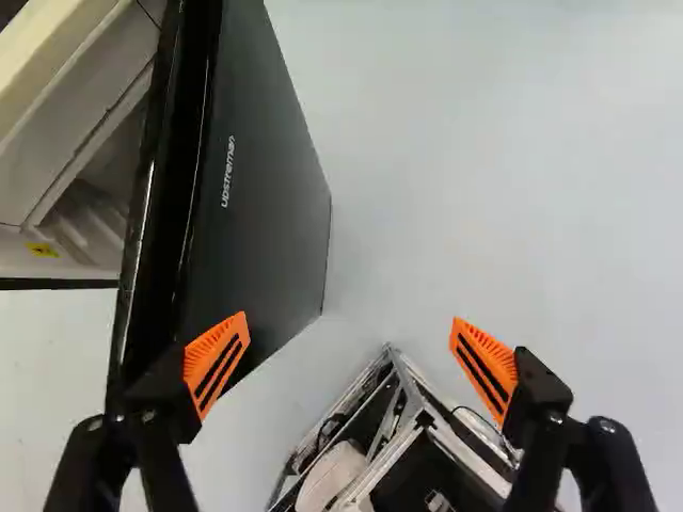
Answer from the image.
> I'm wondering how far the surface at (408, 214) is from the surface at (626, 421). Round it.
108 cm
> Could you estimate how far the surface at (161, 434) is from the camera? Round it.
9 cm
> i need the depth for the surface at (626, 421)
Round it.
86 cm
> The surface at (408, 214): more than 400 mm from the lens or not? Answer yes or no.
yes
